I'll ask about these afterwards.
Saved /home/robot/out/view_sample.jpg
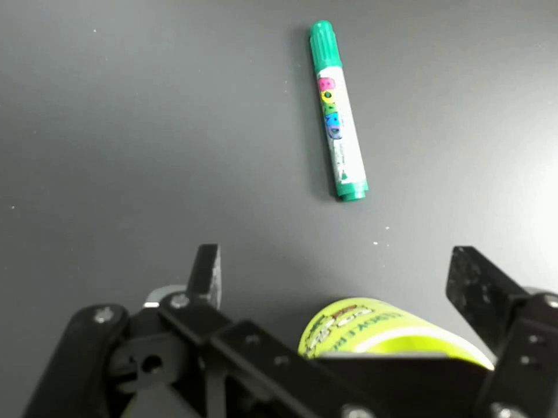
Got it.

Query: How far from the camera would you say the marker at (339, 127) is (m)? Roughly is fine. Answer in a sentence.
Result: It's about 0.28 m away.
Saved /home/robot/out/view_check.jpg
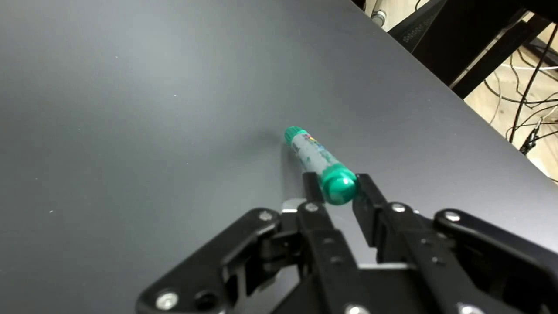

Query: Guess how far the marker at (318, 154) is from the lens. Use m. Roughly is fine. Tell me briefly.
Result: 0.19 m, roughly.
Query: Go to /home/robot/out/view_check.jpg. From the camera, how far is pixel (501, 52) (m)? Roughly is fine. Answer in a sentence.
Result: That's 0.77 m.
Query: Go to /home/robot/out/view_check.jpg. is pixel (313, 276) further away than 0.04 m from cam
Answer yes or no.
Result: yes
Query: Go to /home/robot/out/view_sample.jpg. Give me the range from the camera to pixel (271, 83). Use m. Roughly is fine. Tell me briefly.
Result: 0.29 m from the camera.
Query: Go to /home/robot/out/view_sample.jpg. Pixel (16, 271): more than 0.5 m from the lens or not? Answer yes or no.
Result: no
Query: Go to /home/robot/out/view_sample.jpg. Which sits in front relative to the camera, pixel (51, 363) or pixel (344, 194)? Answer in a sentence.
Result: I'd say pixel (51, 363).
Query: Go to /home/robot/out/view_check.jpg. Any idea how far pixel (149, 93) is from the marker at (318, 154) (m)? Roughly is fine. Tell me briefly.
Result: Somewhere around 0.18 m.
